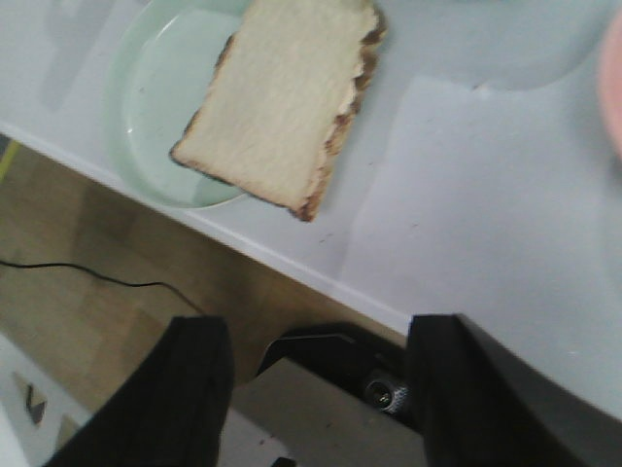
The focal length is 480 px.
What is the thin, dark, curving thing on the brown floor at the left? It looks like a black cable or cord.
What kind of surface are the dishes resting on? A white tabletop.
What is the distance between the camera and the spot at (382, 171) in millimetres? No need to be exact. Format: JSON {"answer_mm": 286}
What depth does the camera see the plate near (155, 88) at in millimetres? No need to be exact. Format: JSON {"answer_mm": 371}
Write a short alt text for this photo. A robot gripper's view of a slice of bread on a pale green plate at the edge of a white table.
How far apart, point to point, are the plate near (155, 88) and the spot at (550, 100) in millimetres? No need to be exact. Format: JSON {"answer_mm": 275}
